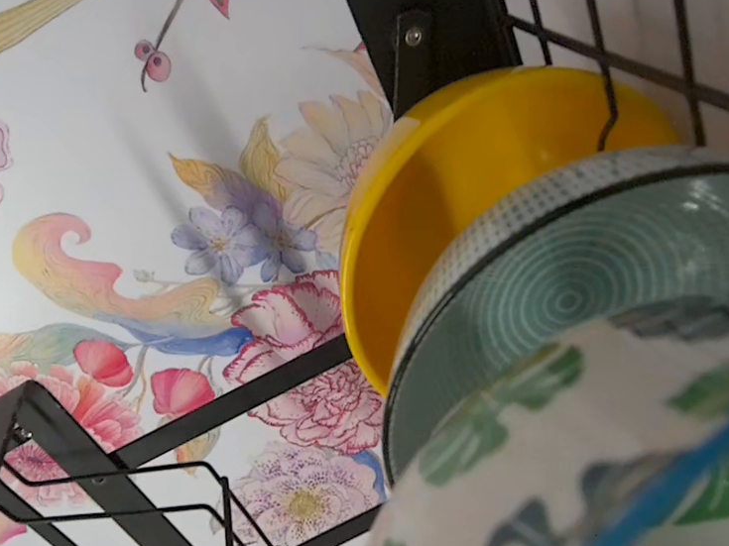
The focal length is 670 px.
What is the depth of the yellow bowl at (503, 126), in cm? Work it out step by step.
Physical span ≈ 8.4 cm
Edges: (343, 311), (556, 67)
Span in the image = √((556 − 343)² + (311 − 67)²) = 324 px
Depth = focal length × physical span ÷ span in the image = 670 × 8.4 ÷ 324 = 17.4 cm
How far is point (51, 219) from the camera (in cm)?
35.7
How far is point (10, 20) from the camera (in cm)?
30.7
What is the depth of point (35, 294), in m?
0.38
